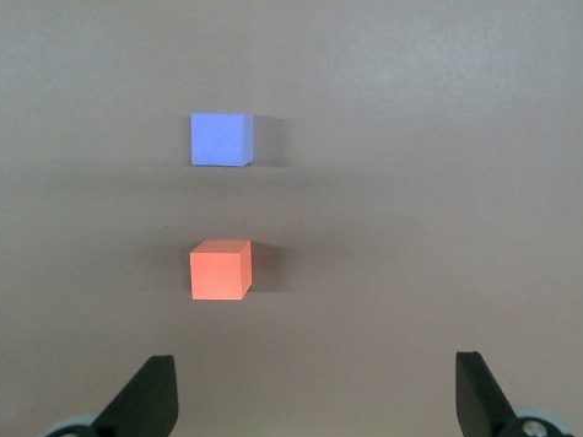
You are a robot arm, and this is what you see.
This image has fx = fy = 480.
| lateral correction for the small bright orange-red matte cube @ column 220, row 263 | left |
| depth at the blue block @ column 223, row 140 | 55.2 centimeters |
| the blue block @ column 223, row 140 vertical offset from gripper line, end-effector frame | up by 7.0 centimeters |
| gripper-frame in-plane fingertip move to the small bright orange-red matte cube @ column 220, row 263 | left by 14.1 centimeters; down by 8.0 centimeters |
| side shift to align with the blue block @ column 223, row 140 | left by 12.9 centimeters |
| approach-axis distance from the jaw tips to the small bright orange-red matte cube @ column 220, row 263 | 41.2 centimeters |
